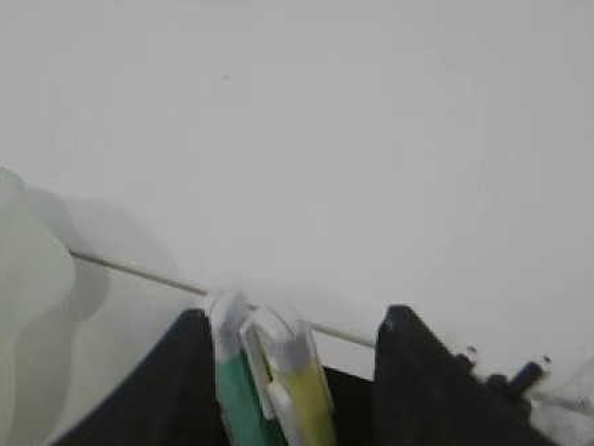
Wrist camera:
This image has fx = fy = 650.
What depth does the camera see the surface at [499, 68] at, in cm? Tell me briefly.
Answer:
About 42.1 cm from the camera.
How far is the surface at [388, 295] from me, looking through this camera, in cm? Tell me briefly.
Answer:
Around 30.2 cm.
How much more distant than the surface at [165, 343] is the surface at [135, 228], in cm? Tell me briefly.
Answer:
The surface at [135, 228] is 23.7 cm farther back.
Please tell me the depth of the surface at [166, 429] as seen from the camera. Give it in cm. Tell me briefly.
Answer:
8.1 cm.
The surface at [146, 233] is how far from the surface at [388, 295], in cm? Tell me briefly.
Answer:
About 12.7 cm, straight-line.
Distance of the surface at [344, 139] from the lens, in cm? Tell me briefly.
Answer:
It's roughly 38.0 cm from the lens.
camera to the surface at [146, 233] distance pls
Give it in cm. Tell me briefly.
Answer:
Depth: 33.7 cm.
